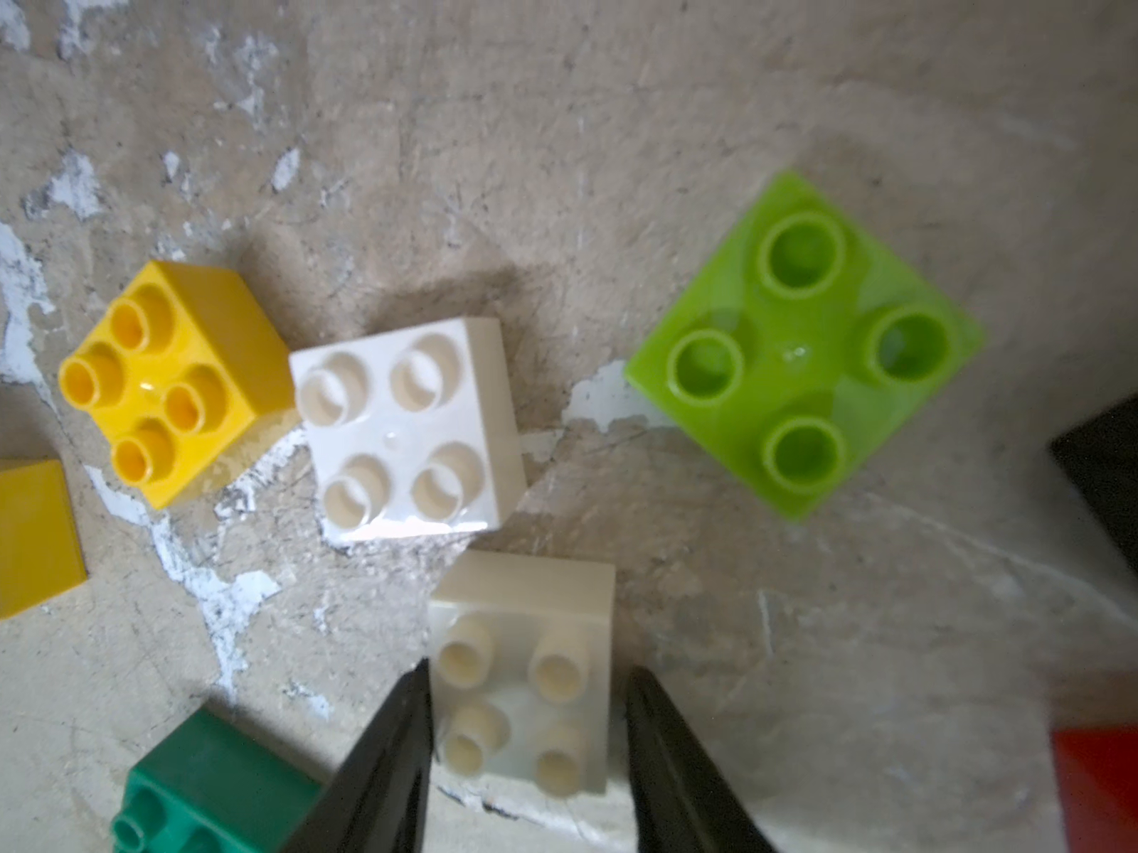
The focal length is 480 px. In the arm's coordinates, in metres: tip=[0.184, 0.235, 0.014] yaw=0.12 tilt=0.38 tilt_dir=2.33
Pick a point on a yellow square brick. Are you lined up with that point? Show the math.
Yellow square brick: at (177, 374)
Spot straight below the gripper: (525, 698)
Error right in the picture ≈ -0.060 m
Error up in the picture ≈ 0.059 m
Picture right, in the arm's axes = (cos(yaw), sin(yaw)) = (cos(0.12), sin(0.12)) = (0.993, 0.120)
Picture up, in the arm's axes = (-sin(yaw), cos(yaw)) = (-0.120, 0.993)
Move = error right * picture right + error up * picture up = -0.060 * (0.993, 0.120) + 0.059 * (-0.120, 0.993) = (-0.067, 0.051) m
Target = tip + move = (0.184, 0.235) + (-0.067, 0.051) = (0.117, 0.286) m
Length of the move = sqrt((-0.067)^2 + 0.051^2) = 0.084 m
Lined up (within 0.02 m)? 0.084 >= 0.02, so no
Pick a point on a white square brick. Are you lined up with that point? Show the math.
White square brick: at (518, 611)
Spot straight below the gripper: (525, 698)
Error right in the picture ≈ 0.002 m
Error up in the picture ≈ 0.023 m
Picture right, in the arm's axes = (cos(yaw), sin(yaw)) = (cos(0.12), sin(0.12)) = (0.993, 0.120)
Picture up, in the arm's axes = (-sin(yaw), cos(yaw)) = (-0.120, 0.993)
Move = error right * picture right + error up * picture up = 0.002 * (0.993, 0.120) + 0.023 * (-0.120, 0.993) = (-0.001, 0.023) m
Target = tip + move = (0.184, 0.235) + (-0.001, 0.023) = (0.183, 0.258) m
Length of the move = sqrt((-0.001)^2 + 0.023^2) = 0.023 m
Lined up (within 0.02 m)? 0.023 >= 0.02, so no
